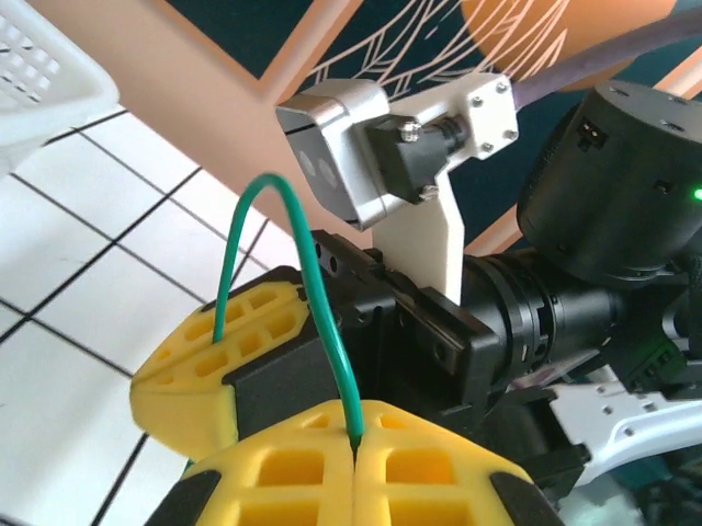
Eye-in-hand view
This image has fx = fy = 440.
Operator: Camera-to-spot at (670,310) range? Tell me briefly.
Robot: Somewhere near 0.180 metres.
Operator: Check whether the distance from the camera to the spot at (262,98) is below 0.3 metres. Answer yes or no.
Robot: No
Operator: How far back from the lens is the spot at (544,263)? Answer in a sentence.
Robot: I'd say 0.182 metres.
